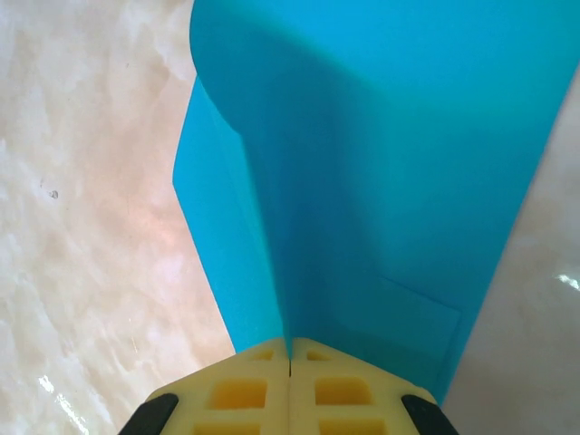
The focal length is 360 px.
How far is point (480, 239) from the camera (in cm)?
7.9
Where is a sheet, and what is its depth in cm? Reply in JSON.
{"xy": [381, 182], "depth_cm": 8.9}
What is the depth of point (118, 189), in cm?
13.0
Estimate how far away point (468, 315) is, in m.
0.081
